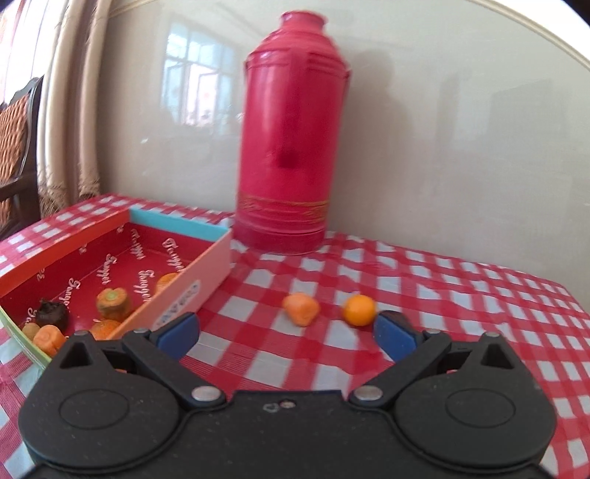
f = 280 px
Q1. Vertically in the image, from the tall red thermos flask to the box seen at (128, 250): up or down?
A1. Down.

Q2. If the robot picked up the tall red thermos flask, would it need to carry it left or right to reach the box seen at (128, 250)?
A2. Left.

Q3. To get the tall red thermos flask onto the round orange seen at (359, 310), is the required image direction down or up?
A3. Down.

Q4. Is the round orange seen at (359, 310) narrow enough to go between the gripper's fingers at their full opening of 0.87 inches? Reply YES or NO.
A4. NO.

Q5. Horizontal direction for moving the box seen at (128, 250) to the round orange seen at (359, 310)? (left/right)
A5. Right.

